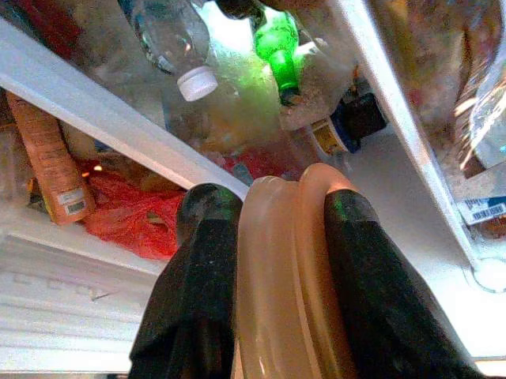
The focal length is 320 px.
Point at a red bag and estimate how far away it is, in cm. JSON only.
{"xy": [136, 219], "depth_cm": 38.0}
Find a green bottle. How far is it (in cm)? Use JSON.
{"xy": [277, 37], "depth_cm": 48.7}
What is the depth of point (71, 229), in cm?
36.0
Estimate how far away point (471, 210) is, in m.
0.351
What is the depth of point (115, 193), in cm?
37.7
